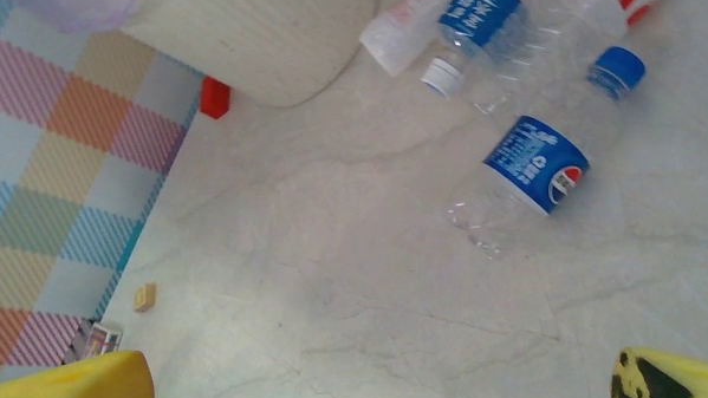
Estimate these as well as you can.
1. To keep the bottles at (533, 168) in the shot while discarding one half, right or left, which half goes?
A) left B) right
A) left
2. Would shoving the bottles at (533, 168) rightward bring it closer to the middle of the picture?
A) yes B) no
B) no
